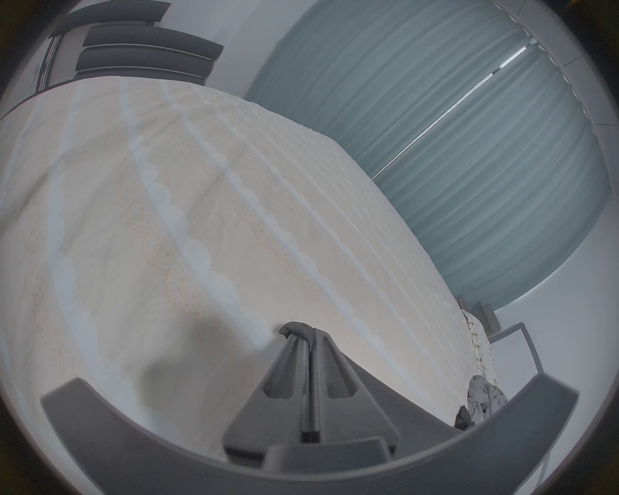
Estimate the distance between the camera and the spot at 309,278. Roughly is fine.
6 inches
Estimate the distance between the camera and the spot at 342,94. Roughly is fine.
42 inches
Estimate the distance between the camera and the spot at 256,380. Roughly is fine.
3 inches
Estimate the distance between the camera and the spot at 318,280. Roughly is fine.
6 inches
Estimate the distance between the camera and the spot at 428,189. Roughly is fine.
41 inches
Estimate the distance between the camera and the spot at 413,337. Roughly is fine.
8 inches
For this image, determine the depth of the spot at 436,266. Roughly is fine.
48 inches
